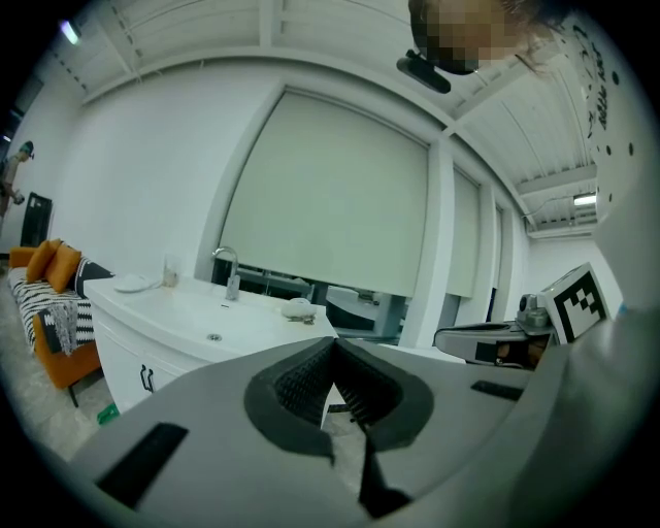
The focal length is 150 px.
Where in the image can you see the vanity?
[155, 335]

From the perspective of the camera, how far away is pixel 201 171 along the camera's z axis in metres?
0.685

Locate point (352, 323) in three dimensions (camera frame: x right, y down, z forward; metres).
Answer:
(0.226, 0.690, 1.640)

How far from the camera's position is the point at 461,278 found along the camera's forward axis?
4.556ft

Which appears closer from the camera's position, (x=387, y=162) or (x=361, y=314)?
(x=387, y=162)

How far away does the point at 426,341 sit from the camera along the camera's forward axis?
1075mm

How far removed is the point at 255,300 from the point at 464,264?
1.974 meters

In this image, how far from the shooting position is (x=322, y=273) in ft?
3.419

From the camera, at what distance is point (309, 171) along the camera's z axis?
101.5 centimetres

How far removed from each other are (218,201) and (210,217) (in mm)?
105

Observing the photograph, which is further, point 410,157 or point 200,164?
point 410,157

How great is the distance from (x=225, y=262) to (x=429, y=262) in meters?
1.590

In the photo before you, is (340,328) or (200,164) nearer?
(200,164)

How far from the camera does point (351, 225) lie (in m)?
1.088

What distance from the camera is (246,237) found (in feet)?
3.039

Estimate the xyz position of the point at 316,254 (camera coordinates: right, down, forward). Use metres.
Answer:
(-0.104, -0.046, 1.031)

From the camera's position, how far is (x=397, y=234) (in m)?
1.180

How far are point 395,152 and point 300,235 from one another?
1154 millimetres
